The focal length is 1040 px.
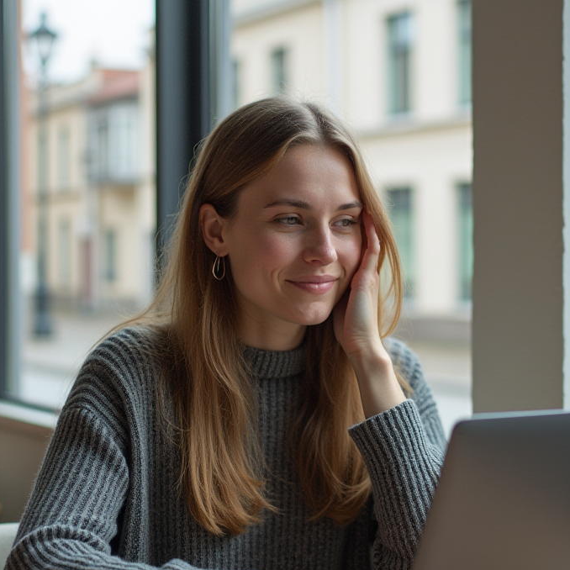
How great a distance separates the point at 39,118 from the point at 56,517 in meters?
8.18

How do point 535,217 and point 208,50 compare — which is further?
point 208,50

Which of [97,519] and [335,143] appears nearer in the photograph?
[97,519]

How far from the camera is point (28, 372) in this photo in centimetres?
440

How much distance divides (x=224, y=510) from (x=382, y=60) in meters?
14.9

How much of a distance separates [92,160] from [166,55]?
14811mm

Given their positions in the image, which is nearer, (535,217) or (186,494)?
(186,494)

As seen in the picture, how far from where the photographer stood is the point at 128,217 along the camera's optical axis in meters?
16.6

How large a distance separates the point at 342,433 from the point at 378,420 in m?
0.21

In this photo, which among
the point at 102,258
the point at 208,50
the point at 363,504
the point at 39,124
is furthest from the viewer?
the point at 102,258

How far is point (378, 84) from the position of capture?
52.5 ft

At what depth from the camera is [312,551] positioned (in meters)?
1.53

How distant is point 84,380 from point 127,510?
19 centimetres

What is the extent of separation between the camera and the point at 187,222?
165 cm

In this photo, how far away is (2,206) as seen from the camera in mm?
4386

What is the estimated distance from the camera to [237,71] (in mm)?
3259

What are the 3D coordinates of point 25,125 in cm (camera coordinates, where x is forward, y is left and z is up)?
(476, 117, 71)

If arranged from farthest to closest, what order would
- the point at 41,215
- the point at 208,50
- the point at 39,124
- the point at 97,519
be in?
the point at 41,215 > the point at 39,124 > the point at 208,50 > the point at 97,519

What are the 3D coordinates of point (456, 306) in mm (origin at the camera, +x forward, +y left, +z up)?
(3470, -571, -72)

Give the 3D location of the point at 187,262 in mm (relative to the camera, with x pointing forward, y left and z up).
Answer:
(1641, 152, 35)

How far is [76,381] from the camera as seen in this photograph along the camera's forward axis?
1.44 metres

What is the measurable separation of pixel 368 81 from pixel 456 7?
843 cm

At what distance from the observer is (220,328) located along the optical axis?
1.58m
